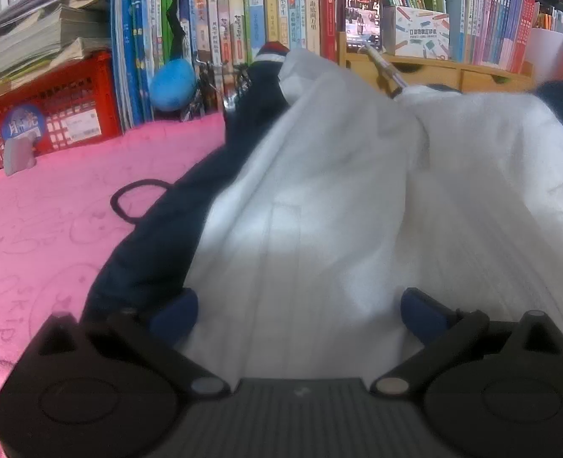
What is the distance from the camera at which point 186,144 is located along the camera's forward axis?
0.373 metres

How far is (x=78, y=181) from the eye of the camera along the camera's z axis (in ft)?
1.044

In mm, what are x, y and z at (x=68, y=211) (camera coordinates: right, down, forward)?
(-212, -15, 261)

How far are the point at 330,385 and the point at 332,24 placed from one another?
0.521m

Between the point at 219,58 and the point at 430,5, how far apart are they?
435 mm

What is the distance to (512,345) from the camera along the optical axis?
63 mm

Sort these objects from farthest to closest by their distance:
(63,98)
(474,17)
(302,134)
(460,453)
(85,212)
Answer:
(474,17) > (63,98) > (85,212) > (302,134) > (460,453)

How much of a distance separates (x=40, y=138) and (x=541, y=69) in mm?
1023

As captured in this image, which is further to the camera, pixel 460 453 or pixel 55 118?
pixel 55 118

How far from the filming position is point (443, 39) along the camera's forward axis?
1.484 ft

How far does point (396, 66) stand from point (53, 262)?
56.4 centimetres

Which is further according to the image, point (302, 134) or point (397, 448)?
point (302, 134)

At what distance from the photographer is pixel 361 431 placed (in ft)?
0.155

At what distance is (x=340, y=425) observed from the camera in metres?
0.049

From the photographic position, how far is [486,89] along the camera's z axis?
507mm

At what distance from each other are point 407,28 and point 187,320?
566 millimetres

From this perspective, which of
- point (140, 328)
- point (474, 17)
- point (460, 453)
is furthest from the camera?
point (474, 17)

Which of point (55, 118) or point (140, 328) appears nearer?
point (140, 328)

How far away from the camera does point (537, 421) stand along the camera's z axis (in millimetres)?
37

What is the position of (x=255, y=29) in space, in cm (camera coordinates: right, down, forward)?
(-4.9, -32.6, 44.6)

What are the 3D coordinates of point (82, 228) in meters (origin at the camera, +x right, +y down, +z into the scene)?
(-0.174, 0.001, 0.236)

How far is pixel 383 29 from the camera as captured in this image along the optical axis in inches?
18.35

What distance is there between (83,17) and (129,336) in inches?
19.32
